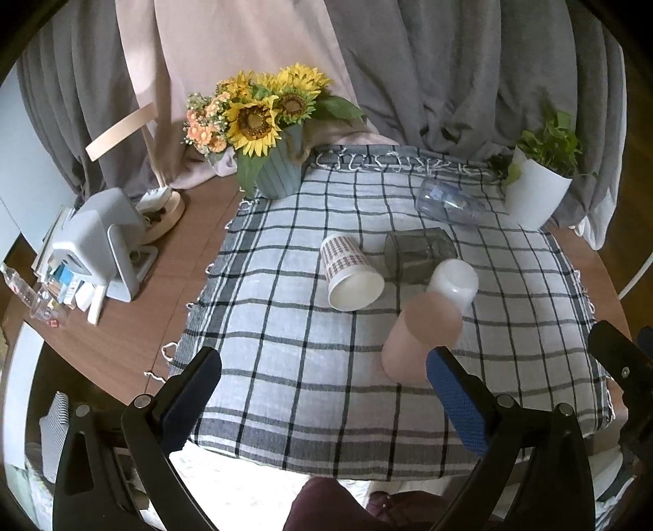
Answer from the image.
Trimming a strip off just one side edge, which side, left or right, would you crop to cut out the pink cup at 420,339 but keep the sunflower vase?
right
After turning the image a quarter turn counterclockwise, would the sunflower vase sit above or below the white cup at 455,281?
below
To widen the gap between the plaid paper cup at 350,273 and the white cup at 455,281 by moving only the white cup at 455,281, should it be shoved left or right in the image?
right
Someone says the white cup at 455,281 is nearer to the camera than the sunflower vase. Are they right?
yes
